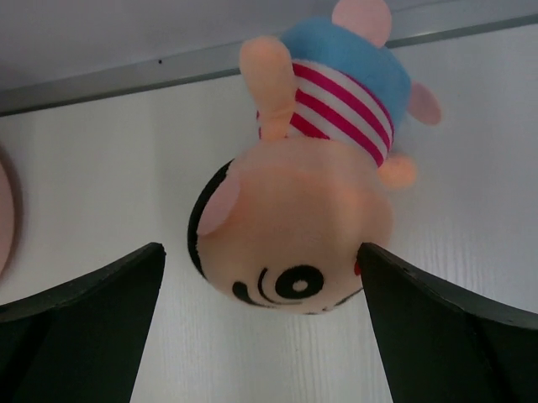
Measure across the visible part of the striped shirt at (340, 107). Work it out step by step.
Real size ≈ 3.0 cm
Edges: (330, 138), (351, 77)
Size in pixels = √((351 - 330)² + (138 - 77)²) = 65 px
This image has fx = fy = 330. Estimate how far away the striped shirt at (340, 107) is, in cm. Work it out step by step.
Distance = focal length × real size / size in pixels = 330 × 3.0 / 65 = 15.2 cm
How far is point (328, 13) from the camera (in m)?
0.23
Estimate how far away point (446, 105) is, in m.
0.22
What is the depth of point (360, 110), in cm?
15.3
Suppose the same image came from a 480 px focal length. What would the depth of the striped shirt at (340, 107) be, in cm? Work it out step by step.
Distance = focal length × real size / size in pixels = 480 × 3.0 / 65 = 22.2 cm
